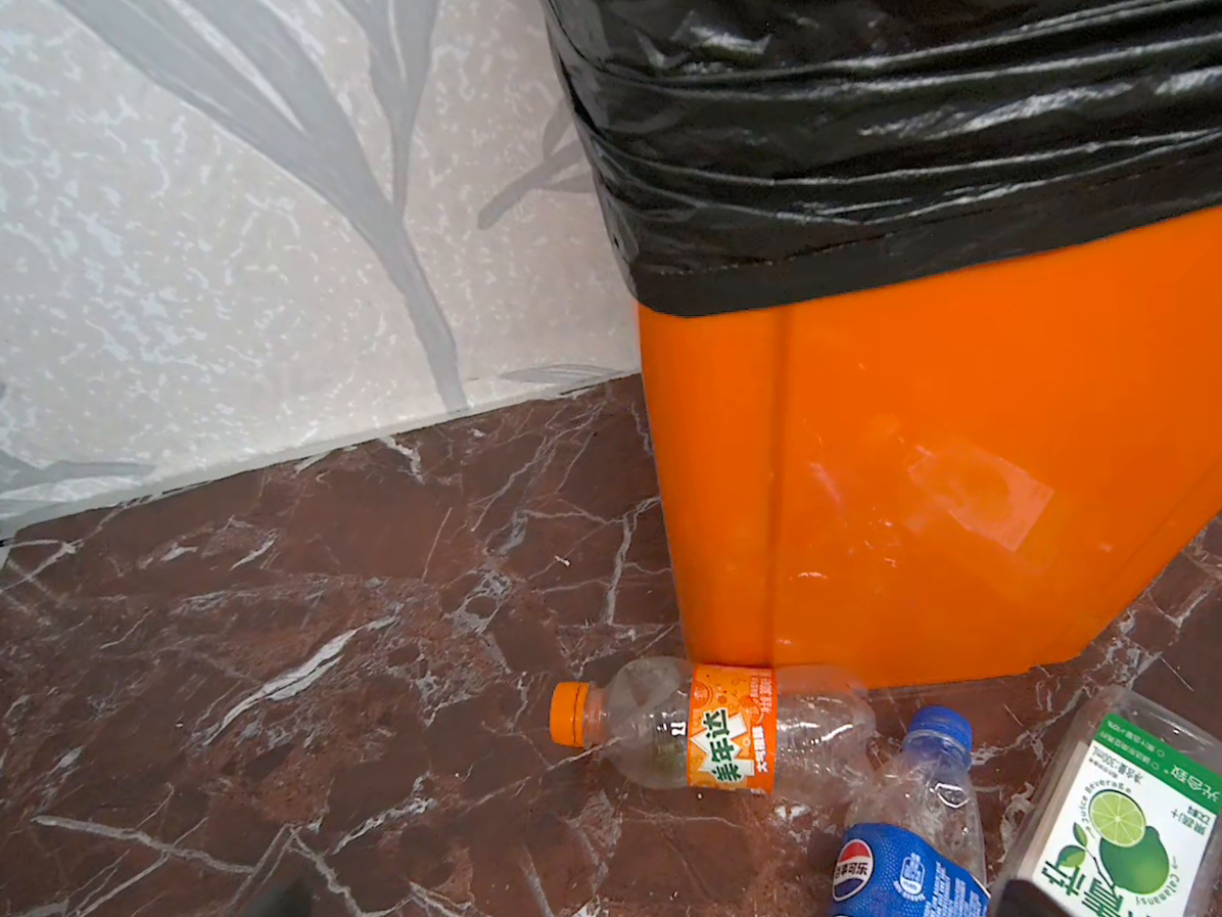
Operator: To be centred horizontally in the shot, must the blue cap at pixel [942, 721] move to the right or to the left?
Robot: Left.
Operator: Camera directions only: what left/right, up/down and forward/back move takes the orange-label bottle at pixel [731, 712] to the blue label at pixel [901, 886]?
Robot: 67 millimeters to the right, 59 millimeters down, 38 millimeters back.
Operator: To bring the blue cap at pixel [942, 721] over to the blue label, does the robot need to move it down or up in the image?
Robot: Down.
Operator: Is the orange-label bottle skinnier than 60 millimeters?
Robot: Yes.
